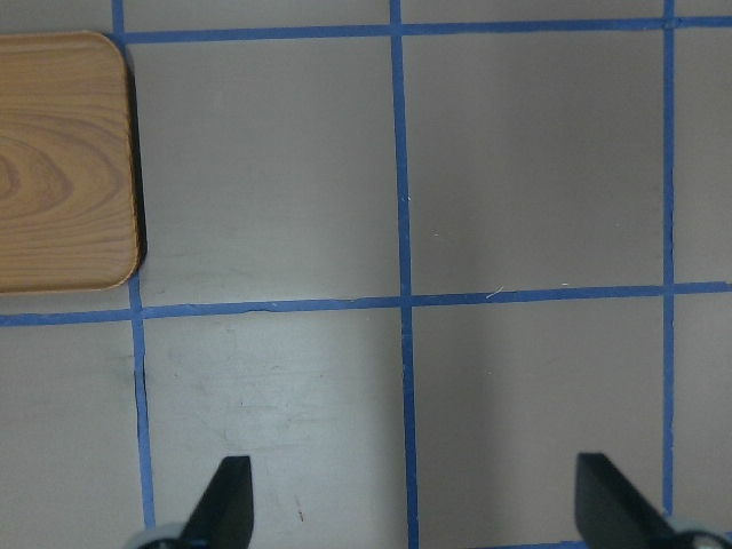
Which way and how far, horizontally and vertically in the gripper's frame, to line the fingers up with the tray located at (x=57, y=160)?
It's 285 mm to the left and 126 mm up.
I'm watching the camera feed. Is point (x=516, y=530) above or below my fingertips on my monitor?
Point (x=516, y=530) appears below the fingertips in the frame.
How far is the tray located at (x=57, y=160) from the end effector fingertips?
It measures 444 mm.
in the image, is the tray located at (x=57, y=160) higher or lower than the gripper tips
The tray located at (x=57, y=160) is higher in the image.
